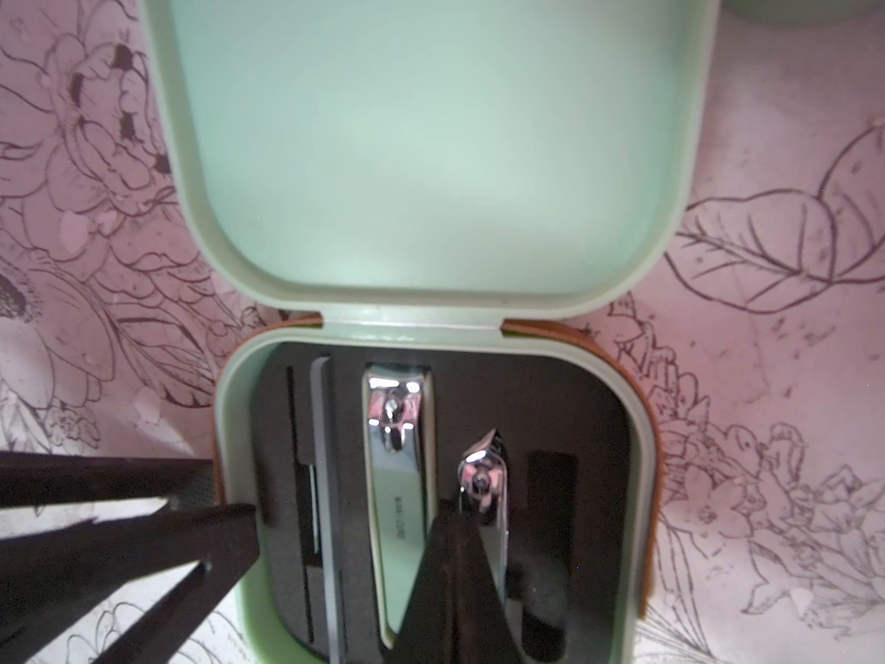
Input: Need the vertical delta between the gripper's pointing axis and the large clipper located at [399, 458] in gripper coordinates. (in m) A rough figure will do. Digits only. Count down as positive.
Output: -0.02
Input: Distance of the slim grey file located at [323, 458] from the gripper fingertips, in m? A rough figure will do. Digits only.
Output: 0.04
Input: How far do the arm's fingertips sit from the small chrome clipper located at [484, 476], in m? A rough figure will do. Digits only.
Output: 0.02
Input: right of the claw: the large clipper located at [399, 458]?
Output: No
